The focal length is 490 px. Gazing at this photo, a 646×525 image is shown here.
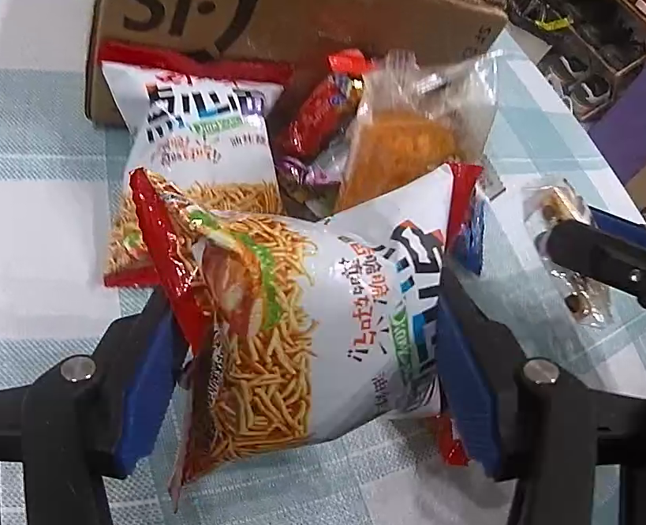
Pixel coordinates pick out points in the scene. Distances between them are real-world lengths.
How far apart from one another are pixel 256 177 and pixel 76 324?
104 millimetres

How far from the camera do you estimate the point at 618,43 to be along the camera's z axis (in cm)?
203.7

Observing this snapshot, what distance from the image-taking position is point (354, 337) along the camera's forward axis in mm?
105

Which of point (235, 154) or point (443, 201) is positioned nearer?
point (443, 201)

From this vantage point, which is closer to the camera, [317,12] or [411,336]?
[411,336]

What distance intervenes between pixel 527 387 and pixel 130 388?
0.217 feet

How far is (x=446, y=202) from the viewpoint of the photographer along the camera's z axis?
12.2 cm

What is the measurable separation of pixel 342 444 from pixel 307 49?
199 mm

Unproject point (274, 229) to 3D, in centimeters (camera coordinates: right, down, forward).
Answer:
(-1.1, -0.7, 10.7)

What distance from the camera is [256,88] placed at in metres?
0.241

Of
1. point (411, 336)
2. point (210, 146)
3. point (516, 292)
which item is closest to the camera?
point (411, 336)

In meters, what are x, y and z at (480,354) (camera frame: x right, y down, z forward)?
(0.029, 0.018, 0.088)

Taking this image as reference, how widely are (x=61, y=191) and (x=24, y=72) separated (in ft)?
0.318

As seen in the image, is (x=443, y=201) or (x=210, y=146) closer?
(x=443, y=201)

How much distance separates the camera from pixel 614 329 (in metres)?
0.340

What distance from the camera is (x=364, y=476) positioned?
0.693ft

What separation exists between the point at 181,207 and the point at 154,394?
4.2 centimetres

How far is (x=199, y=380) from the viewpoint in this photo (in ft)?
0.343

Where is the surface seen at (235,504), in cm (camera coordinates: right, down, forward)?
(-3.5, 10.3, 18.4)

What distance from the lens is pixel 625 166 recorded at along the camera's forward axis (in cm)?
202.3

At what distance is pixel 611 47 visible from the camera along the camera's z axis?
2.045m

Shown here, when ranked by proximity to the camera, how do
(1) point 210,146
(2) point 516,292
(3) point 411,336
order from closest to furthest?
1. (3) point 411,336
2. (1) point 210,146
3. (2) point 516,292

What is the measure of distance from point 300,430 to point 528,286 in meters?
0.265
